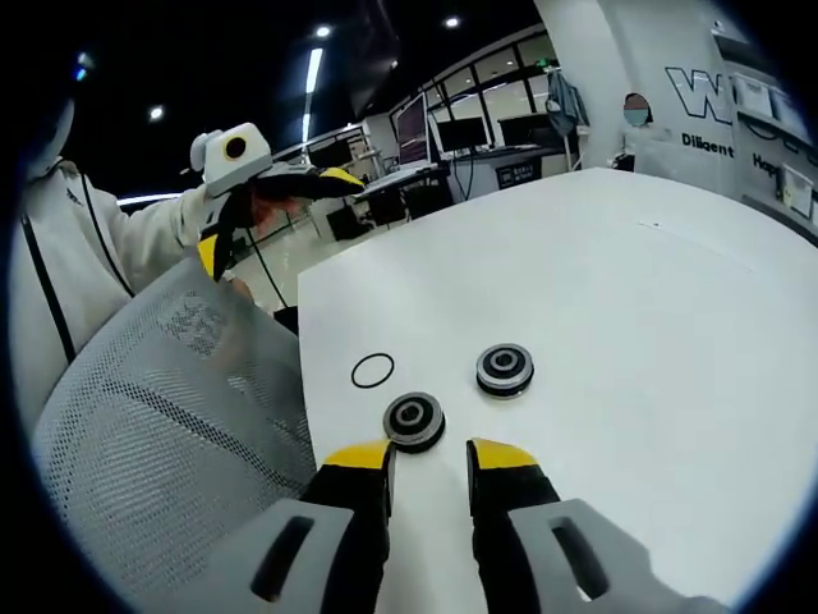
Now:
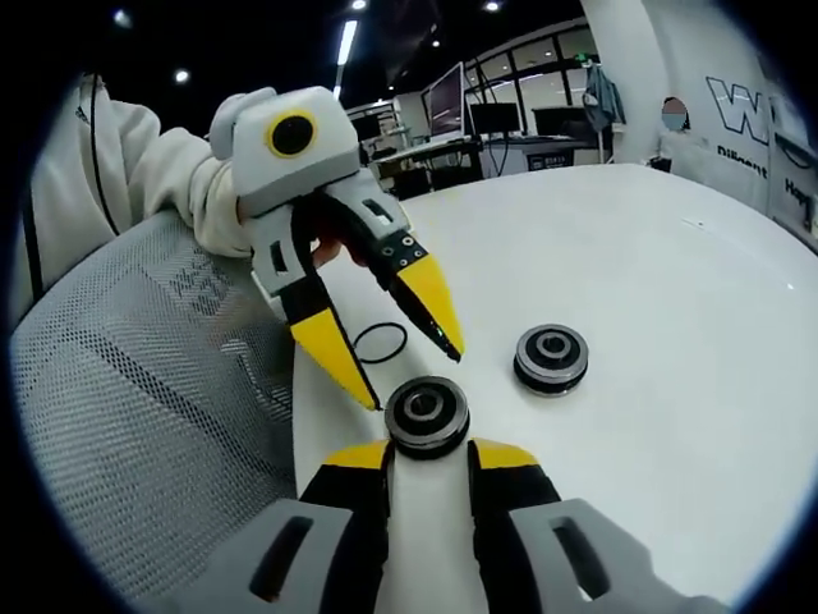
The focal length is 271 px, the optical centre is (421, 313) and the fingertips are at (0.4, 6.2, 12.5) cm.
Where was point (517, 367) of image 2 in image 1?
[478, 379]
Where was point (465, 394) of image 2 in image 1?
[440, 403]
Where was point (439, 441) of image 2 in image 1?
[423, 438]
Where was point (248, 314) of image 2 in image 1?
[244, 352]
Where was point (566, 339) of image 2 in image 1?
[514, 354]
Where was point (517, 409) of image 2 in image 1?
[481, 411]
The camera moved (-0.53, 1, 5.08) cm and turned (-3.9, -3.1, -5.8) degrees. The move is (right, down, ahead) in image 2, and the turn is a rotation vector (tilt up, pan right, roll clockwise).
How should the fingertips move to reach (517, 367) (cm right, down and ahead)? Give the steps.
In image 1: (478, 379)
Lens distortion: small
Without the rotation = (478, 379) rotated by (3.9, 3.1, 5.8) degrees = (486, 367)
Shift in x = 486 − 517 = -31 px
Pixels from centre = 486 − 421 = 65 px
Depth = (focal length × move right − pixels from centre × move ahead) / shift = (271 × (-0.53) − 65 × 5.08) / (-31) = (-143.63 − 330.2) / (-31) = -473.83 / (-31) = 15.3 cm
Right of the camera ≈ 5.7 cm
Down from the camera ≈ 3.2 cm
Offset = (right, down, depth) − fingertips = (5.7, 3.2, 15.3) − (0.4, 6.2, 12.5) = (5.3, -3.0, 2.8) cm
Between the fingers? no
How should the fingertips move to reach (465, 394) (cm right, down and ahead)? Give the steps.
In image 1: (440, 403)
Lens distortion: too large to triangulate
Depth by eye ≈ 14.8 cm
Right of the camera ≈ 2.5 cm
Down from the camera ≈ 4.6 cm
Offset = (right, down, depth) − fingertips = (2.5, 4.6, 14.8) − (0.4, 6.2, 12.5) = (2.1, -1.6, 2.3) cm
Between the fingers? no
